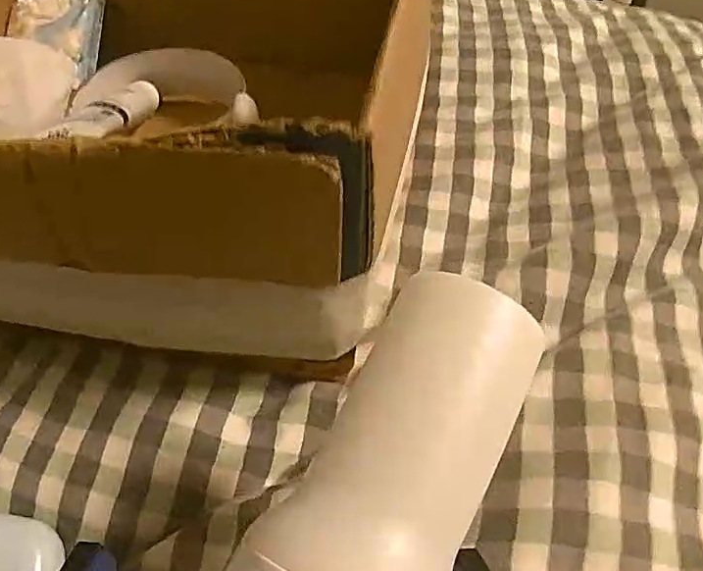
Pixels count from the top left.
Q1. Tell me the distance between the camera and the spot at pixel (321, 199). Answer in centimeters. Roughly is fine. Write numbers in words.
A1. twelve centimetres

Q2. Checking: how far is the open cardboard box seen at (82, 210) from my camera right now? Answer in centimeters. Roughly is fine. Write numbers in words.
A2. thirteen centimetres

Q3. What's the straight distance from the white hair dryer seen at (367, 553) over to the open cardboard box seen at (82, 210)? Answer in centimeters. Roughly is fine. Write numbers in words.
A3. ten centimetres

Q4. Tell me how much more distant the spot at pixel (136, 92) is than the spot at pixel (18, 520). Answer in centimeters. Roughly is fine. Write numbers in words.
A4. nine centimetres

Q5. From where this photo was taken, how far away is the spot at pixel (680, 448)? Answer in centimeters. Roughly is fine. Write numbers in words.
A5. fifteen centimetres

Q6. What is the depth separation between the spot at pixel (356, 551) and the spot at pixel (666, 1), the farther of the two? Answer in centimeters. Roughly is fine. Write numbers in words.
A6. one hundred thirty-two centimetres

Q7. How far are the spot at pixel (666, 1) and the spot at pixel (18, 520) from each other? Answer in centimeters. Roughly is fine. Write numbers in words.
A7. one hundred eighty-four centimetres

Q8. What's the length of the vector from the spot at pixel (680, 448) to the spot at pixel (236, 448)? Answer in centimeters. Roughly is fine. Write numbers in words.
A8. fourteen centimetres

